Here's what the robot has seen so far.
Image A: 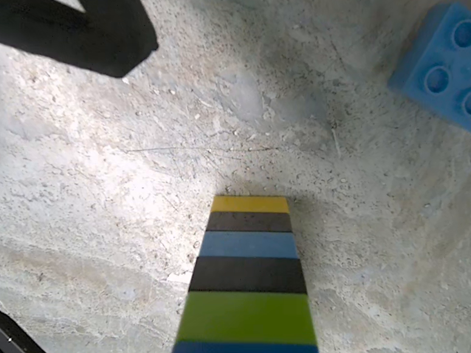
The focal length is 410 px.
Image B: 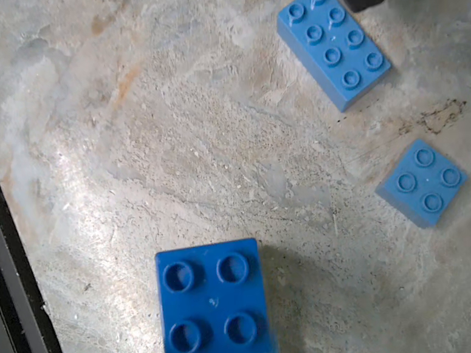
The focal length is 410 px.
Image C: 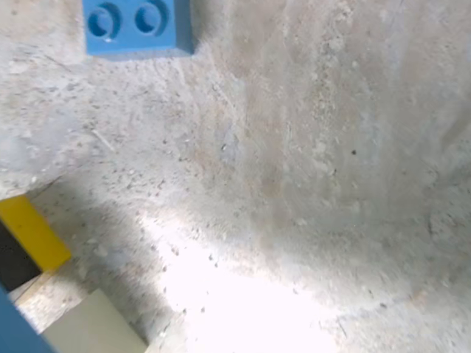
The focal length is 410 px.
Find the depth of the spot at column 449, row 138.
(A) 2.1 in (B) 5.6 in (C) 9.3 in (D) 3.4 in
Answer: B
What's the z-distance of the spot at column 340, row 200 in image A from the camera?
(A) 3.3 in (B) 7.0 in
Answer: B
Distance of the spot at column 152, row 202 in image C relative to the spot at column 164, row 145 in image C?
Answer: 0.8 in
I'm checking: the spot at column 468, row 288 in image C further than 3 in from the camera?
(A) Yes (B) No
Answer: A
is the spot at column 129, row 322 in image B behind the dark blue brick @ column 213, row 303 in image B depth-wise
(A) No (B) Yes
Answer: B
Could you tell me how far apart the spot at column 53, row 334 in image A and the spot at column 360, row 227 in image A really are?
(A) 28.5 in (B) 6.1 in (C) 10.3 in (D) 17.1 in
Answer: B
